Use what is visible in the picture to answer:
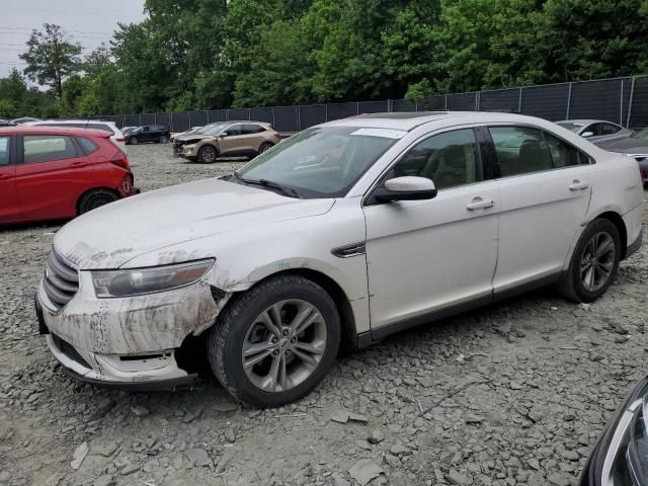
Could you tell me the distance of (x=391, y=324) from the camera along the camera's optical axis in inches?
137

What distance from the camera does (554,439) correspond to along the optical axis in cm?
289

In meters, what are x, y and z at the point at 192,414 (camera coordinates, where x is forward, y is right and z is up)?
(3.17, -0.73, -0.96)

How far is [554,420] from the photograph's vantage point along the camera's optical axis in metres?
3.05

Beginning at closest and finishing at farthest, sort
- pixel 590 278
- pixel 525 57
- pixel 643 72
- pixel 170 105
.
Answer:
pixel 590 278
pixel 643 72
pixel 525 57
pixel 170 105

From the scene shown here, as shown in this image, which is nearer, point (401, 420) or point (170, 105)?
point (401, 420)

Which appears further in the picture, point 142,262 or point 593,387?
point 593,387

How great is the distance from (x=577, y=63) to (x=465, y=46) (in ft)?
20.8

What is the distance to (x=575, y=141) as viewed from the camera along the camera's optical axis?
4.54m

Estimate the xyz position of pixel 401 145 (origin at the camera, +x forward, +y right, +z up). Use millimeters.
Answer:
(3604, 492, 621)

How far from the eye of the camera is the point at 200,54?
48.6 meters

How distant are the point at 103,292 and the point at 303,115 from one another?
32.8m

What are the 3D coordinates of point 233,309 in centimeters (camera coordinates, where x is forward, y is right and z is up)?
(291, -46, -34)

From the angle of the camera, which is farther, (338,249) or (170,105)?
(170,105)

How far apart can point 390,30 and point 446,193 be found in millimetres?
28209

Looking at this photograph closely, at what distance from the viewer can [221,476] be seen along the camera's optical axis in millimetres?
2672

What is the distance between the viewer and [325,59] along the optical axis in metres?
32.3

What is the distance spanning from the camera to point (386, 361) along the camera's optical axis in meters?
3.75

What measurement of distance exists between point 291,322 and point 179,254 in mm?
716

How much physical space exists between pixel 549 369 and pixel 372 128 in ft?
6.48

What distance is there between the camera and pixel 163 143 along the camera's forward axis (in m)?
39.9

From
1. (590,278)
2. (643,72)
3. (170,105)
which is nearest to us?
(590,278)

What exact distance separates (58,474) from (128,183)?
6521 mm
